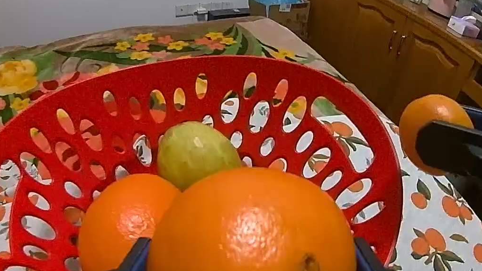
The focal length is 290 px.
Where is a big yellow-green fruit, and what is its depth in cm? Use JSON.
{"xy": [194, 151], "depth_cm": 19.7}
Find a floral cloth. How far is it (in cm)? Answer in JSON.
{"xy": [446, 254], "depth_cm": 22.3}
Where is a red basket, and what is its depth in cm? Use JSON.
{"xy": [109, 106], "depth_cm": 23.1}
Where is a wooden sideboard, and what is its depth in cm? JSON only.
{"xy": [388, 44], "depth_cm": 123.3}
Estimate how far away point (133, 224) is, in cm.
14.0
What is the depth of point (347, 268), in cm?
8.6
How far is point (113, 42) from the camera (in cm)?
98.3
